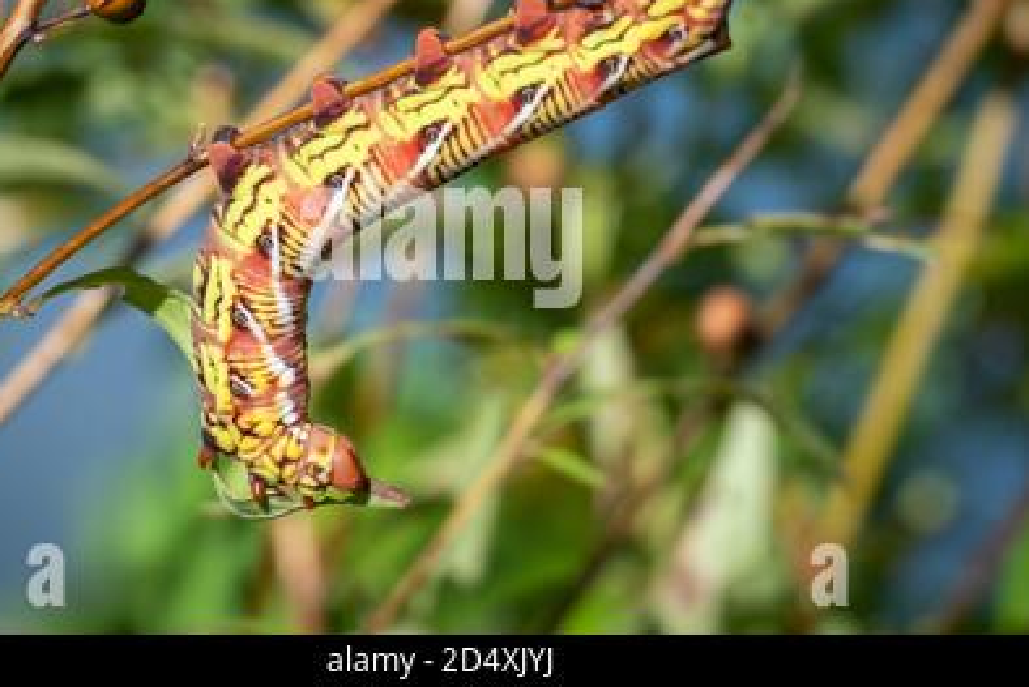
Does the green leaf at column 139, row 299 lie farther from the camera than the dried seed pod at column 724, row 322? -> no
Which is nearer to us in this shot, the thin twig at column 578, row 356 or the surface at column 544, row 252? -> Should be the thin twig at column 578, row 356.
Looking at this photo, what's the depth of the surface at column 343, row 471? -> 20.2 centimeters, roughly.
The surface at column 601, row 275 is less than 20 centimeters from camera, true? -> no
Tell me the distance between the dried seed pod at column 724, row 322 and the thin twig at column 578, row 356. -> 3.3 centimeters or so.
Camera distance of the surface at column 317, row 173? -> 20.7 centimeters or so.
